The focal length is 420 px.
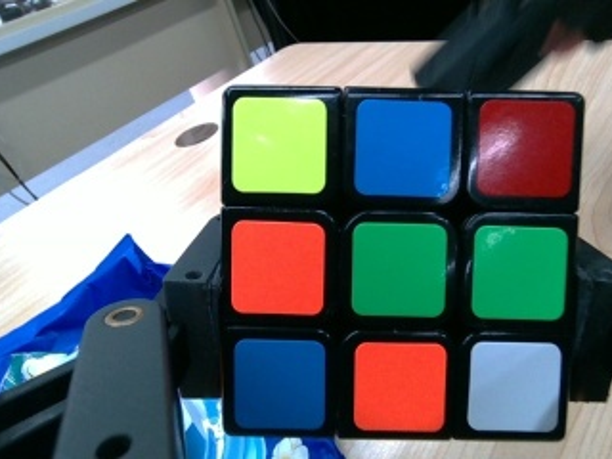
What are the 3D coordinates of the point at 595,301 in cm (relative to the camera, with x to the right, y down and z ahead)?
(5.0, 1.2, 6.8)

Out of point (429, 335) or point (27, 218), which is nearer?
point (429, 335)

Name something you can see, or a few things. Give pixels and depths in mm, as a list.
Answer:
- scrambled cube (398, 259): 70 mm

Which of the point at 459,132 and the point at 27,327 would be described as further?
the point at 27,327

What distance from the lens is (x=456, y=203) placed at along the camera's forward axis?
0.070 m

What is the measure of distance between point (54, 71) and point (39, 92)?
84 mm

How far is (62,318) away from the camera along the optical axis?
234mm

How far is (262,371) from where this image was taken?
0.075 metres

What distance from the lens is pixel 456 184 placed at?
0.227 ft

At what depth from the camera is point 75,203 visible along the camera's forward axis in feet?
1.325

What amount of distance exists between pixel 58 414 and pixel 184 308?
0.024m

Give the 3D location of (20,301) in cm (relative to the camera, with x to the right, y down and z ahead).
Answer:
(-20.3, 5.1, 30.6)

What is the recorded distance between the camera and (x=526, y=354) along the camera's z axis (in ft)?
0.225

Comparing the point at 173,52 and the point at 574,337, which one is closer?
the point at 574,337

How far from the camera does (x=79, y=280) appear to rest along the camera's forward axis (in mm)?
306

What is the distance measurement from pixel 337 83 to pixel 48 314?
13.78 inches

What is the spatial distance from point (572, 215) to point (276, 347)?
5.6cm

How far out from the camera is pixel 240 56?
1.836 meters
